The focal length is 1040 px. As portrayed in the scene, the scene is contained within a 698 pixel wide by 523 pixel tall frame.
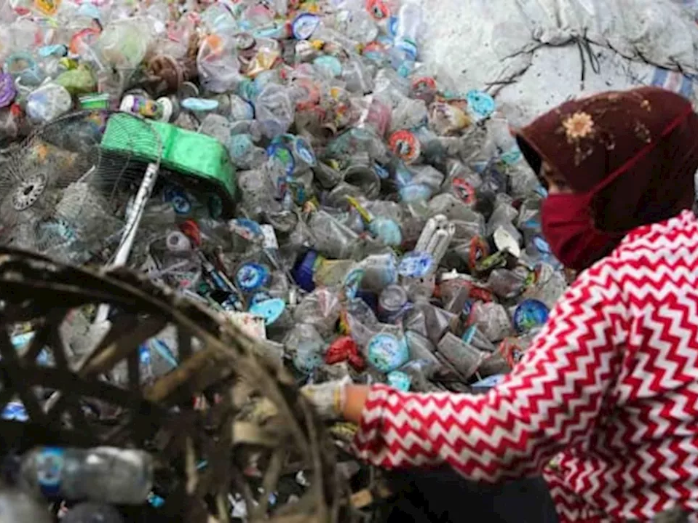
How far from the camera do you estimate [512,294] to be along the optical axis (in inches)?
147

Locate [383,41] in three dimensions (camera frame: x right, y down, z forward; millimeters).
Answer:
(164, -1057, 5021)

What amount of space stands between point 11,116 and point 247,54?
3.70ft

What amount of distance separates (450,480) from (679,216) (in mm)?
584

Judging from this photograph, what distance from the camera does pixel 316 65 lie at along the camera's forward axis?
14.5 ft

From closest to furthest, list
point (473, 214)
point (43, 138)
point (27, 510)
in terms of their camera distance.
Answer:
point (27, 510) < point (43, 138) < point (473, 214)

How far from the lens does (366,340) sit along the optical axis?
3.29 m

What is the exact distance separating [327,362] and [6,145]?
1.43 metres

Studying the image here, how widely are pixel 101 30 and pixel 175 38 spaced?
0.30m

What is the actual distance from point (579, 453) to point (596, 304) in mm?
340

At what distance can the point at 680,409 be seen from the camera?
1.47 meters

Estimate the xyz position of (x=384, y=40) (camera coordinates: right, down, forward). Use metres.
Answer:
(0.17, -1.07, 5.04)

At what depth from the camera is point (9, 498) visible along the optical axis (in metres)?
1.49

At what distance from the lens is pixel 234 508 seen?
1.96 meters

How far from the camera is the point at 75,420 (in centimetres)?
165

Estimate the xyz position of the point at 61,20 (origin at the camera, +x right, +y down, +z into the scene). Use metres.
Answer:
(-1.19, -1.00, 4.32)

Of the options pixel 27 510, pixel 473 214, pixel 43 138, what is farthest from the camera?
pixel 473 214

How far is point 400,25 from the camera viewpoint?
16.8 ft

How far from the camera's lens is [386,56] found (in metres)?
4.83

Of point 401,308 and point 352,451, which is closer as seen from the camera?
point 352,451

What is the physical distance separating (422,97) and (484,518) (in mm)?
3072

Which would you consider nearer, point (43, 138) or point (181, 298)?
point (181, 298)

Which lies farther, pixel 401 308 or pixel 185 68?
pixel 185 68
